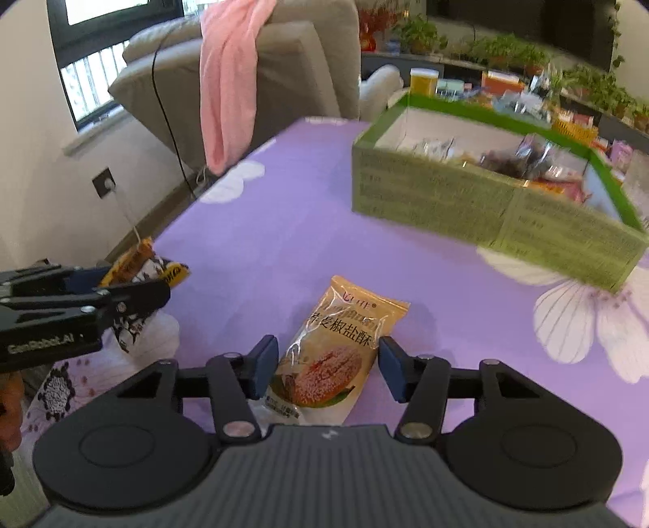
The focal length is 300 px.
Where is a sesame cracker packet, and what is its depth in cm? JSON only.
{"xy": [319, 380], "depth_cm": 12.8}
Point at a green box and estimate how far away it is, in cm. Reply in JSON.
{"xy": [471, 204], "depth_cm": 21.4}
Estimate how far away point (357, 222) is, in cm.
26.7
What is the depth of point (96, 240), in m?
0.880
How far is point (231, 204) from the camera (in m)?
0.300
